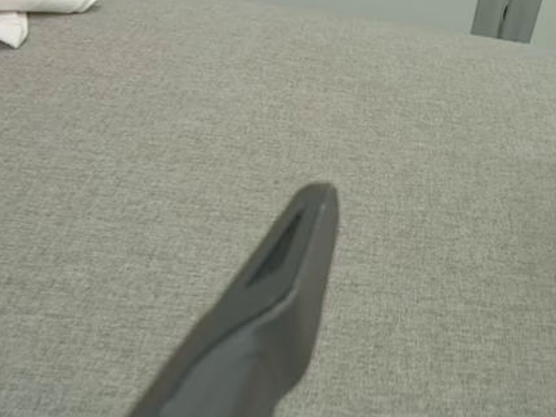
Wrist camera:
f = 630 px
Out of the spot at (x=89, y=95) and the spot at (x=85, y=252), the one further from the camera is the spot at (x=89, y=95).
The z-distance from the camera to the spot at (x=98, y=411) is 20 cm.
Seen from the camera, the spot at (x=229, y=149) lies at a depth of 29 cm.
The spot at (x=355, y=196) is at a depth of 26 cm.
Comparing how far the spot at (x=281, y=92) and the spot at (x=25, y=337) are from the camera, the farther is the spot at (x=281, y=92).
The spot at (x=229, y=149) lies at a distance from the spot at (x=355, y=196) of about 6 cm.
The actual distance between the spot at (x=25, y=337) and the spot at (x=85, y=252) is close to 4 cm.
